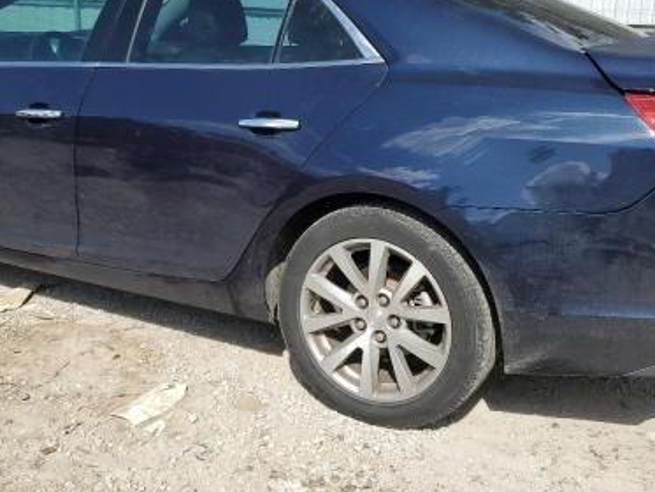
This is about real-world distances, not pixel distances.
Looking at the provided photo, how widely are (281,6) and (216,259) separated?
3.08 feet

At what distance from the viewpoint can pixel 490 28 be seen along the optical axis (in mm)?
3109

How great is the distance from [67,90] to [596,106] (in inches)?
78.9

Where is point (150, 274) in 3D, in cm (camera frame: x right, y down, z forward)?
(-68, 11, 368)

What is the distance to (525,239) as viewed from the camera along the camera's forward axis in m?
2.93

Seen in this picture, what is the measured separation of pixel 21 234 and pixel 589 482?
93.3 inches

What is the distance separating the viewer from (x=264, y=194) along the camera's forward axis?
331cm

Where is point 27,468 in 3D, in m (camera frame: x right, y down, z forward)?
(-0.93, 0.69, 3.01)

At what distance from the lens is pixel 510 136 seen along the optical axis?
293 centimetres

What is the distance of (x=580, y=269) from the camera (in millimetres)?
2917

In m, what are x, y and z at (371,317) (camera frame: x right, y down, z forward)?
(0.14, 0.23, 3.24)

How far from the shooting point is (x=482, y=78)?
3025mm

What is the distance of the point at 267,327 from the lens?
4.19 m

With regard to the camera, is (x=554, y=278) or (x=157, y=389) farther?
(x=157, y=389)

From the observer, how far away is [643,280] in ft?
9.50

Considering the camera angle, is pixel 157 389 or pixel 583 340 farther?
pixel 157 389

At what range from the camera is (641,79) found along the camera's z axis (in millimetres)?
2854

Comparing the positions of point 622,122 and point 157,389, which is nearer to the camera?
point 622,122

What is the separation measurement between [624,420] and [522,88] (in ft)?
4.25

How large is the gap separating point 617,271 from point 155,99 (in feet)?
5.65

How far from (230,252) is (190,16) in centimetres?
93
